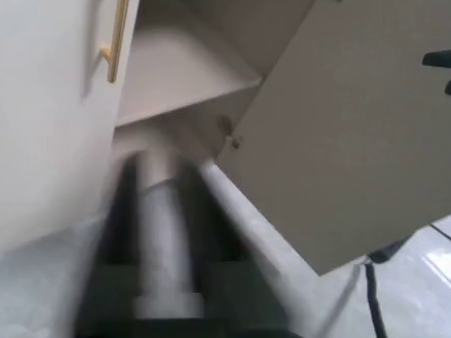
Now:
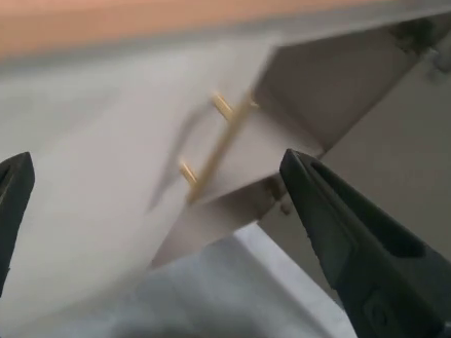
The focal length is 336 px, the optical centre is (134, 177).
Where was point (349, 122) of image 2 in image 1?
[279, 49]
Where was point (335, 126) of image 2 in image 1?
[268, 55]
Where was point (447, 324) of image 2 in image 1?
on the gripper
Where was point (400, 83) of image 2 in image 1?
[312, 5]
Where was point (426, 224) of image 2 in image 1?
[342, 134]
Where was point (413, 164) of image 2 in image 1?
[327, 79]
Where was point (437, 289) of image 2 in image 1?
on the gripper
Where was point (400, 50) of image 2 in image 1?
out of view
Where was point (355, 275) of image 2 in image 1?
on the gripper
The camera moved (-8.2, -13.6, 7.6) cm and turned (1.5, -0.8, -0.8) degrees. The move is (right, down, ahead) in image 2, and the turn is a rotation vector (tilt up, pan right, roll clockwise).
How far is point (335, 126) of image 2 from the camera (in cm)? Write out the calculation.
Match in image 1: (268, 55)
Lens distortion: small
Corrected for the turn = (268, 55) rotated by (-1.5, 0.8, 0.8) degrees = (274, 66)
Shift in x = 274 - 335 = -61 px
Pixels from centre = 274 - 134 = 140 px
Depth = (focal length * move right - pixels from centre * move ahead) / shift = (336 * (-8.2) - 140 * 7.6) / (-61) = (-2755.2 - 1064) / (-61) = -3819.2 / (-61) = 62.6 cm
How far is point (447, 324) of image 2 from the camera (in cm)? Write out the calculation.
Match in image 1: it moves with the camera, so can't triangulate
Estimated depth ≈ 6.1 cm
